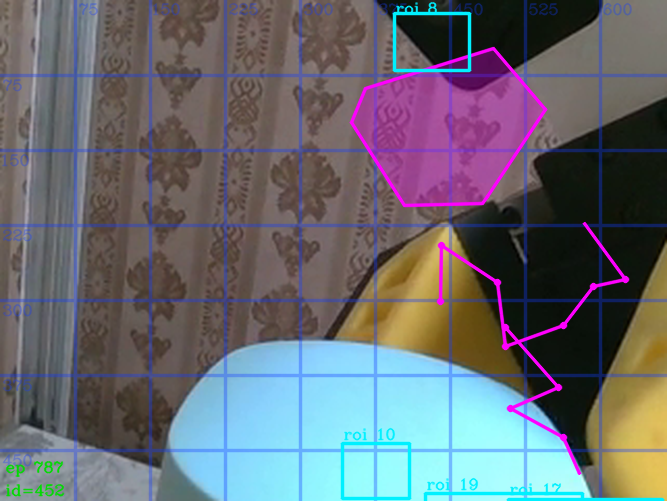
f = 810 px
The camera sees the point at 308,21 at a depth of 728 mm.
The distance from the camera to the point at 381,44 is 710 mm.
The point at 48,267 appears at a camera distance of 829 mm.
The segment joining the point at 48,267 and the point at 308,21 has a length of 361 mm.
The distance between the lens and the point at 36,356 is 850 mm.
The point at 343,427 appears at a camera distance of 72 mm.
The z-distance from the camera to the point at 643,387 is 87 mm.
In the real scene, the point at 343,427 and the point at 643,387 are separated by 36 mm, point to point.
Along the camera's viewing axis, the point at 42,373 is 853 mm out.
